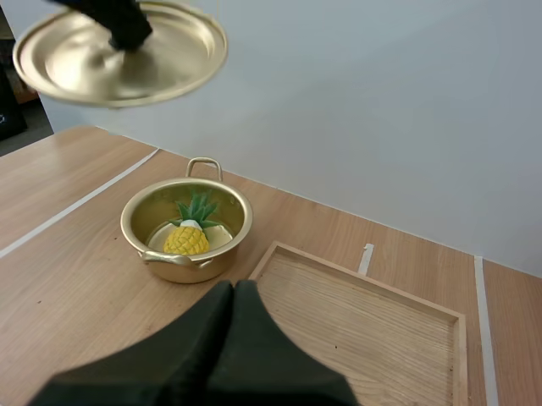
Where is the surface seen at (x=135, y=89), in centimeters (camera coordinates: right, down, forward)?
(-10.8, -9.2, 25.5)

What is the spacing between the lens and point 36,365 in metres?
0.329

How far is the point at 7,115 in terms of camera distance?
6.883ft

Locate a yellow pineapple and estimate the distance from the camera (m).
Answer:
[189,237], 0.407 m

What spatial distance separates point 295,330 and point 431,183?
0.293 metres

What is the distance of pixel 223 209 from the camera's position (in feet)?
1.575

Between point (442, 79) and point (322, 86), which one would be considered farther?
point (322, 86)

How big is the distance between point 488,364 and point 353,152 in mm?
323

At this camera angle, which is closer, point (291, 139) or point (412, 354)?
point (412, 354)

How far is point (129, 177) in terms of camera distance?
1.940 feet

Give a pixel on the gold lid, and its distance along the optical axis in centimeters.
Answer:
(116, 54), 27.4 centimeters

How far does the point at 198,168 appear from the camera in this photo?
63.4 cm

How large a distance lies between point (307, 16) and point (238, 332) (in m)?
0.445

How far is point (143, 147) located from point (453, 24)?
1.861ft

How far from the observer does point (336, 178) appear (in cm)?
54.6

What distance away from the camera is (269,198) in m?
0.586

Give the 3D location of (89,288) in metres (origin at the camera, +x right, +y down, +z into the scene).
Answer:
(-0.229, 0.102, 0.405)

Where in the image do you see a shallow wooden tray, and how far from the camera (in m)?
(372, 326), 0.394 m

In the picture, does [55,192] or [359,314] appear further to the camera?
[55,192]

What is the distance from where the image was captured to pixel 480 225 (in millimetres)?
488
